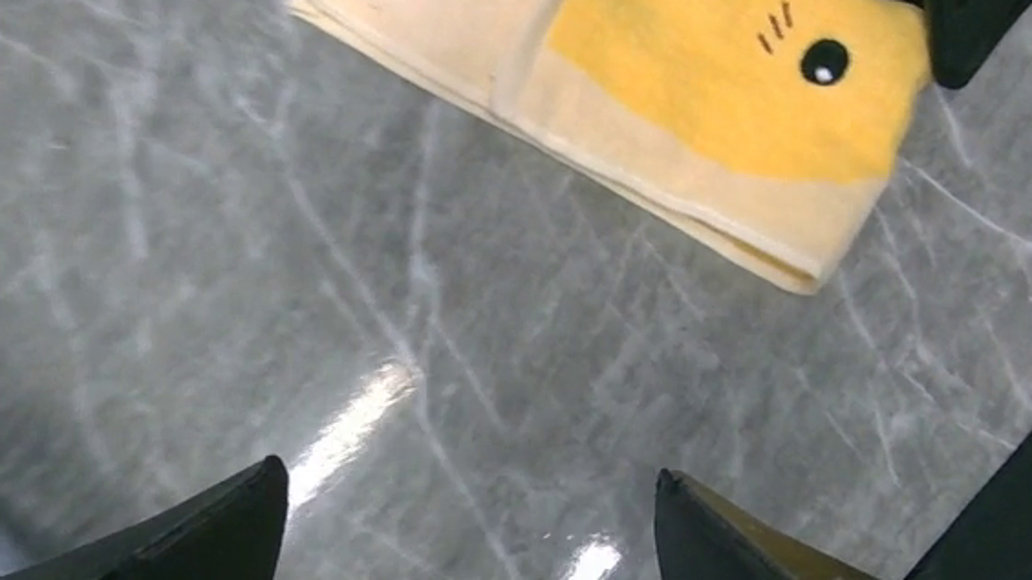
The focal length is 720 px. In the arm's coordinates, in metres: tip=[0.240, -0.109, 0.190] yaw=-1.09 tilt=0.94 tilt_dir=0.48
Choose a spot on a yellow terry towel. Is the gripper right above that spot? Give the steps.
Yellow terry towel: pixel (732, 90)
Spot straight below the gripper: (486, 459)
Error right in the picture ≈ 0.107 m
Error up in the picture ≈ 0.165 m
Picture right, in the arm's axes = (cos(yaw), sin(yaw)) = (cos(-1.09), sin(-1.09)) = (0.462, -0.887)
Picture up, in the arm's axes = (-sin(yaw), cos(yaw)) = (0.887, 0.462)
Move = error right · picture right + error up · picture up = 0.107 · (0.462, -0.887) + 0.165 · (0.887, 0.462) = (0.196, -0.019) m
New position = tip + move = (0.240, -0.109) + (0.196, -0.019) = (0.436, -0.128) m
Length of the move = √(0.196² + (-0.019)²) = 0.197 m
Lined up (within 0.02 m)? 0.197 ≥ 0.02, so no
